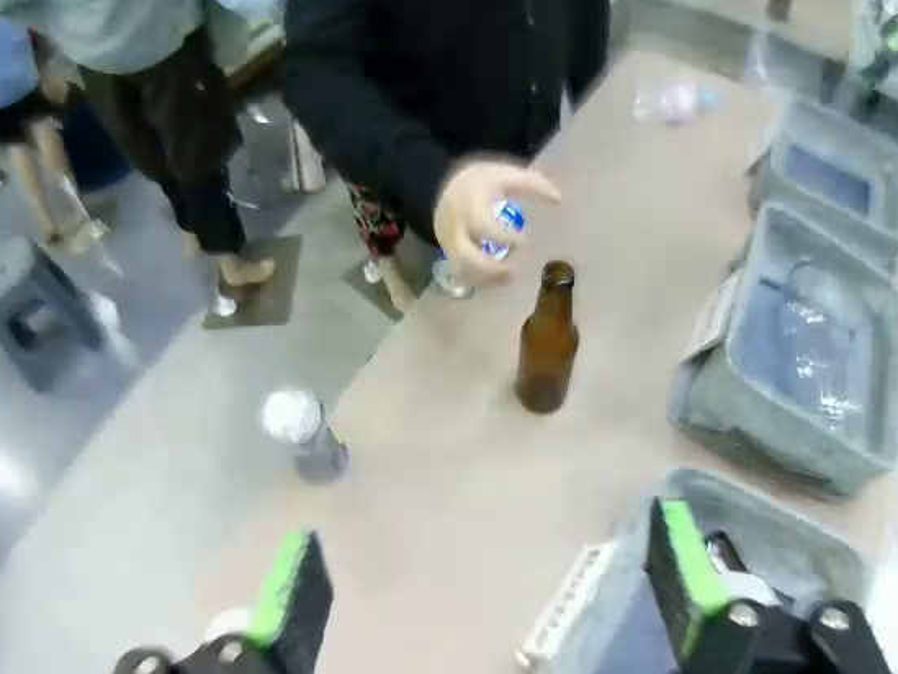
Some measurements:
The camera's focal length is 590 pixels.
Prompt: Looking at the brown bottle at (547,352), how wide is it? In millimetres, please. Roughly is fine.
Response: approx. 50 millimeters

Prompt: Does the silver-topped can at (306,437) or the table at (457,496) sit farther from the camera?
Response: the table

